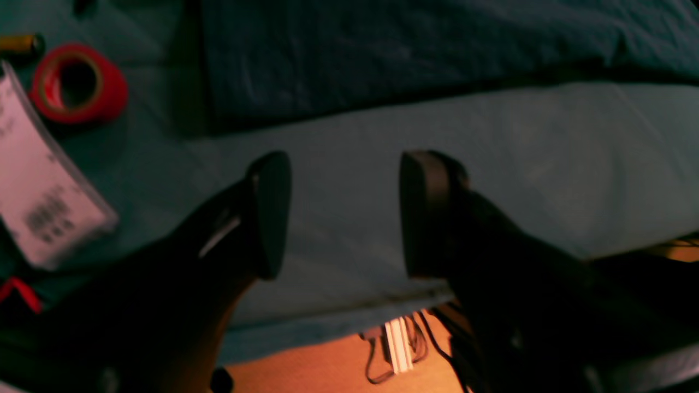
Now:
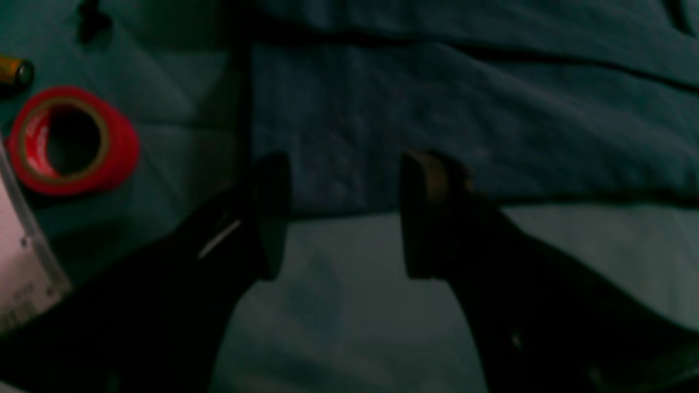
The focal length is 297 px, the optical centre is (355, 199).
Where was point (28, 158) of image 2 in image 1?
[47, 98]
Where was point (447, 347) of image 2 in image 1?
[395, 217]
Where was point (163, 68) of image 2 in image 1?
[135, 23]
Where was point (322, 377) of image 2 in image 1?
[292, 245]
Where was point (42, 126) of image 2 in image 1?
[55, 76]
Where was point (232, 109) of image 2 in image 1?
[193, 46]
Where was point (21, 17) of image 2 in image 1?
[28, 2]
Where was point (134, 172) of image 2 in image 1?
[127, 105]
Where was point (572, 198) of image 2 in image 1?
[498, 83]
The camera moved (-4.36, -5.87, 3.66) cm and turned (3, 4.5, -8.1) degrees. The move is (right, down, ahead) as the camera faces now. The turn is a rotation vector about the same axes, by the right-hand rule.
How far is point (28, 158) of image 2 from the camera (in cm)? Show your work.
Match in image 1: (47, 98)
Lens distortion: too large to triangulate
Depth ≈ 12.3 cm
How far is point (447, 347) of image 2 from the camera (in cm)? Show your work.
Match in image 1: (395, 217)
Lens distortion: small
Without the rotation = (395, 217) rotated by (-3, -4.5, 8.1) degrees = (368, 236)
Shift in y = 236 − 347 = -111 px
Pixels from centre = 236 − 199 = 37 px
Depth = (focal length × move down − pixels from centre × move ahead) / shift = (297 × (-5.87) − 37 × 3.66) / (-111) = (-1743.39 − 135.42) / (-111) = -1878.81 / (-111) = 16.9 cm
